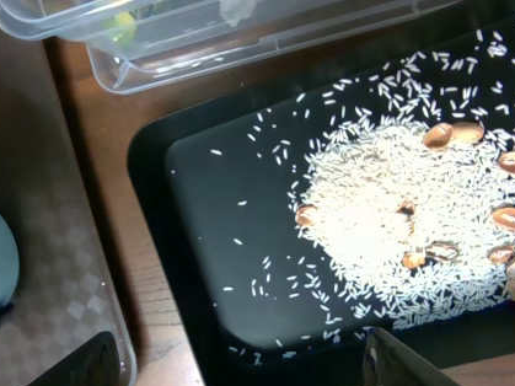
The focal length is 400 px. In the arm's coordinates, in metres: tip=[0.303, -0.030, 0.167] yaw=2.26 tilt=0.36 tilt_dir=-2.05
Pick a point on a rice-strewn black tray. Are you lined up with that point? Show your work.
Rice-strewn black tray: pixel (192, 182)
Where the gripper would land: (273, 246)
Offset right in the picture: about -0.055 m
Offset up in the picture: about 0.042 m
Picture right, in the arm's axes = (cos(yaw), sin(yaw)) = (cos(2.26), sin(2.26)) = (-0.636, 0.772)
Picture up, in the arm's axes = (-sin(yaw), cos(yaw)) = (-0.772, -0.636)
Move = offset right * picture right + offset up * picture up = -0.055 * (-0.636, 0.772) + 0.042 * (-0.772, -0.636) = (0.003, -0.069) m
Goal = tip + move = (0.303, -0.030) + (0.003, -0.069) = (0.306, -0.099) m
Length of the move = sqrt(0.003^2 + (-0.069)^2) = 0.069 m
Lined up (within 0.02 m)? 0.069 >= 0.02, so no
